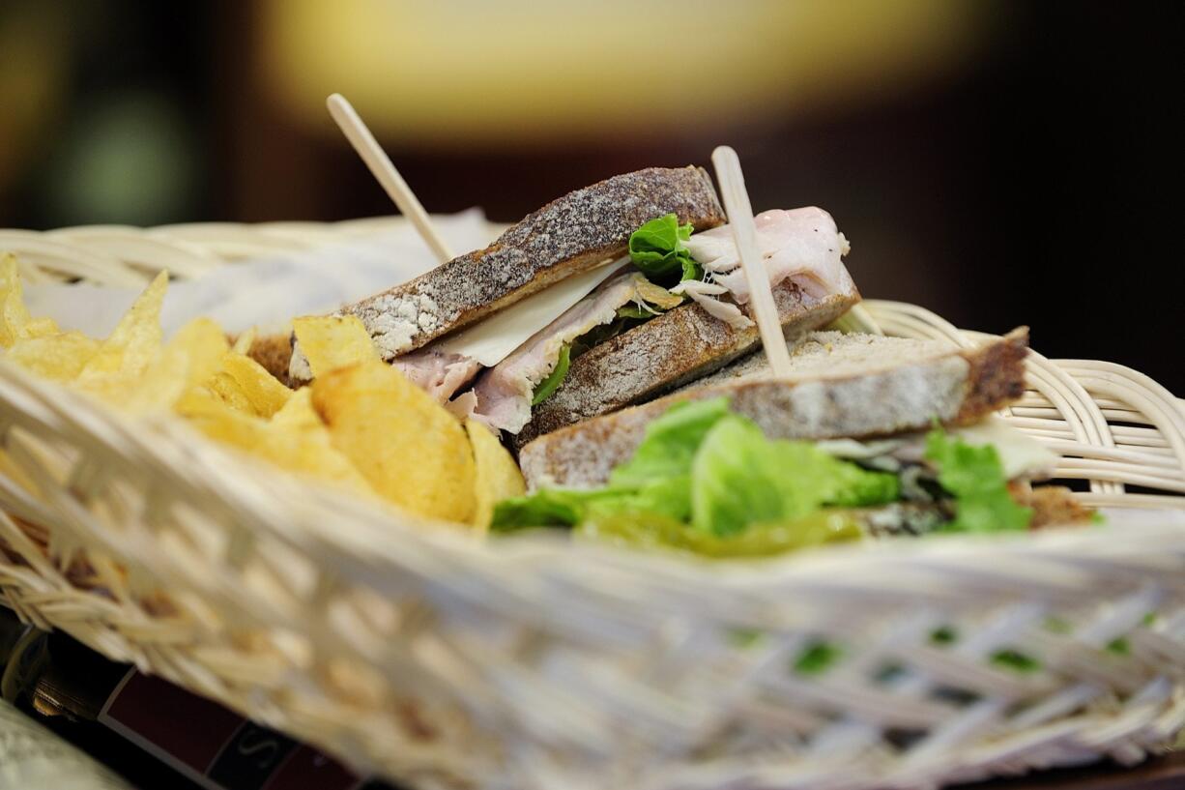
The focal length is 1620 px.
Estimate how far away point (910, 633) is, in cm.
26.5
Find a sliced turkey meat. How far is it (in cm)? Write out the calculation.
Location: (546, 348)
Opposite edges: (476, 417), (644, 277)
Size in the image = √((644 - 476)² + (417 - 277)²) = 219 px
Physical size ≈ 5.5 cm
Distance = focal length × physical size / size in the image = 1620 × 5.5 / 219 = 40.7 cm
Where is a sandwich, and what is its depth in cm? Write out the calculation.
Location: (802, 452)
Opposite edges: (499, 509), (1049, 452)
Size in the image = √((1049 - 499)² + (509 - 452)²) = 553 px
Physical size ≈ 11.4 cm
Distance = focal length × physical size / size in the image = 1620 × 11.4 / 553 = 33.4 cm
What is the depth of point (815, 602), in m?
0.260
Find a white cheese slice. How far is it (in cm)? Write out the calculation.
Location: (524, 317)
Opposite edges: (441, 350), (628, 260)
Size in the image = √((628 - 441)² + (350 - 260)²) = 208 px
Physical size ≈ 5.4 cm
Distance = focal length × physical size / size in the image = 1620 × 5.4 / 208 = 42.1 cm
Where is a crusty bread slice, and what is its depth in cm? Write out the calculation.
Location: (811, 398)
Opposite edges: (519, 455), (1024, 356)
Size in the image = √((1024 - 519)² + (455 - 356)²) = 515 px
Physical size ≈ 11.0 cm
Distance = focal length × physical size / size in the image = 1620 × 11.0 / 515 = 34.6 cm
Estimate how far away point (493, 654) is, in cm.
26.1
